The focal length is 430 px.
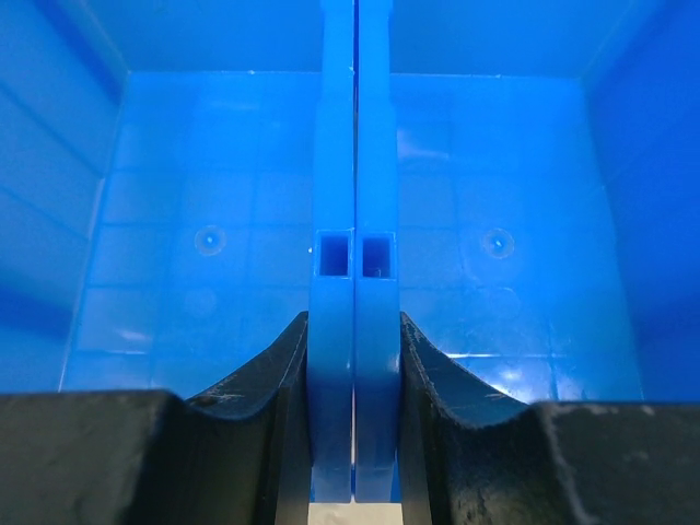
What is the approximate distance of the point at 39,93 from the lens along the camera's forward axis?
19.5 cm

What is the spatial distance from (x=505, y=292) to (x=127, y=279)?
19.5 centimetres

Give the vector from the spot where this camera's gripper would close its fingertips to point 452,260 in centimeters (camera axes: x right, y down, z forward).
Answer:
(5.0, -2.2, 7.6)

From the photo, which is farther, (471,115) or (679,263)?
(471,115)

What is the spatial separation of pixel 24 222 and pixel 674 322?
0.292 meters

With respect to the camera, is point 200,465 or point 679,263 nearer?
point 200,465

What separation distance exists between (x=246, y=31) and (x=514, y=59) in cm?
15.4

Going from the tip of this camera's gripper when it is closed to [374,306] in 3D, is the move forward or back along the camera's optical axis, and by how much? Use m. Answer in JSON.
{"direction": "back", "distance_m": 0.041}

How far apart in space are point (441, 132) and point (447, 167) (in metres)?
0.023

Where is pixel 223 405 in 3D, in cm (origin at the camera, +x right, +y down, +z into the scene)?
(-2.2, 2.2, 7.1)

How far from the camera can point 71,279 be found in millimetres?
214

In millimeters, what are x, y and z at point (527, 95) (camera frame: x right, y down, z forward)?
(102, -105, 258)

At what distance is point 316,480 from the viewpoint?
0.375ft

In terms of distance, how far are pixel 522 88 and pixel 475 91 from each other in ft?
0.095

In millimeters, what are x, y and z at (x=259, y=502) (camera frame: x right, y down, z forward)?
(-15, 35, 65)

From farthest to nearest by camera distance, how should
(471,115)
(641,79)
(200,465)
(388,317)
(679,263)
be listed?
(471,115)
(641,79)
(679,263)
(388,317)
(200,465)

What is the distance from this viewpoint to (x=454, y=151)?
0.246m

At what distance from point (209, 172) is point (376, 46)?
140 millimetres

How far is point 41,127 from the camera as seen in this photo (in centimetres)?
19.6

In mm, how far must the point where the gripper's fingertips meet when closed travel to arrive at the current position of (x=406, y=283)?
77

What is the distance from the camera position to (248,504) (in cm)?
6.1

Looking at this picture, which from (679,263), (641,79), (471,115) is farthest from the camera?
(471,115)

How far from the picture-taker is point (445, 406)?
71 mm

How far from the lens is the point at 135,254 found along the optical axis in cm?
22.5

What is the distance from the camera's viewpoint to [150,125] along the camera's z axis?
0.249 m

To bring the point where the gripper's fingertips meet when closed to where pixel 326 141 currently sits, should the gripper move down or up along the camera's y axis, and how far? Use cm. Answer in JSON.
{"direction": "up", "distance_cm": 5.4}

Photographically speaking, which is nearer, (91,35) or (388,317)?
(388,317)
